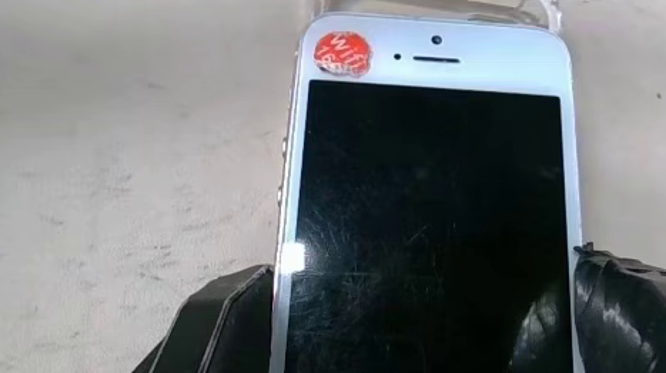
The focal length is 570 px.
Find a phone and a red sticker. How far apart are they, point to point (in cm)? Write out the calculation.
Phone: at (422, 321), depth ~ 9.7 cm
Red sticker: at (341, 51), depth ~ 11.1 cm
Difference across the image ~ 5.3 cm
Depth difference = 11.1 - 9.7 = 1.4 cm
Straight-line distance = sqrt(difference across the image**2 + depth difference**2) = sqrt(5.3**2 + 1.4**2) = 5.5 cm
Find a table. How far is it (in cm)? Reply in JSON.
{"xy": [93, 106], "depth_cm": 11.4}
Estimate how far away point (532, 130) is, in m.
0.11
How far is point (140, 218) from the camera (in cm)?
11.0
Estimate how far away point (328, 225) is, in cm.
10.1
